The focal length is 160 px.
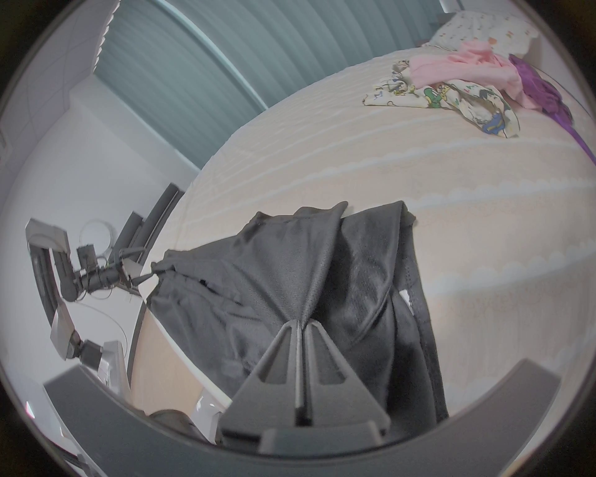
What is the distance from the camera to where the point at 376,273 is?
0.106 meters

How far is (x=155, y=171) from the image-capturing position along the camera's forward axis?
1.665 metres

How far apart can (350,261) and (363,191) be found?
0.301ft

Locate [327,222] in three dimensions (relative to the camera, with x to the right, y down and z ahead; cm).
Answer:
(2.7, -1.4, 14.6)

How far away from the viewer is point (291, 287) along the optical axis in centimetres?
12.2

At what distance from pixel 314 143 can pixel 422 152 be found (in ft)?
0.654

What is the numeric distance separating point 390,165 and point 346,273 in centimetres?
14.1

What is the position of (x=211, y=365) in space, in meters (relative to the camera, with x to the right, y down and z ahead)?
(-0.095, 0.139, 0.136)

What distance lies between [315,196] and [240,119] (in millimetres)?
1851

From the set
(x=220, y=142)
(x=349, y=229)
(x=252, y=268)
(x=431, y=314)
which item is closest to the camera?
(x=431, y=314)

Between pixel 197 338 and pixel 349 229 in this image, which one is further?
pixel 197 338

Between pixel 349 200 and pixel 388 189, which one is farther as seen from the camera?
pixel 349 200

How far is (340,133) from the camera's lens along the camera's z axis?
257mm

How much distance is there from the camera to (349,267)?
117mm

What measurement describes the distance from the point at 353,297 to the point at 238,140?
1.014m

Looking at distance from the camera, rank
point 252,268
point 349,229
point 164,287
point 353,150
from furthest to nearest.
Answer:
point 164,287, point 353,150, point 252,268, point 349,229

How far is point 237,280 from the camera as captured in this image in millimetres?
152

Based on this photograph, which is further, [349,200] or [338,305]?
[349,200]

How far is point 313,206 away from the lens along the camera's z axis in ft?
0.647

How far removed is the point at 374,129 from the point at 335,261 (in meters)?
0.231

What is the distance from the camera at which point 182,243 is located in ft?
1.432

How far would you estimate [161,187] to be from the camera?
1775 mm

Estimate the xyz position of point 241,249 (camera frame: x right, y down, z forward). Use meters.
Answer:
(-0.068, 0.013, 0.190)
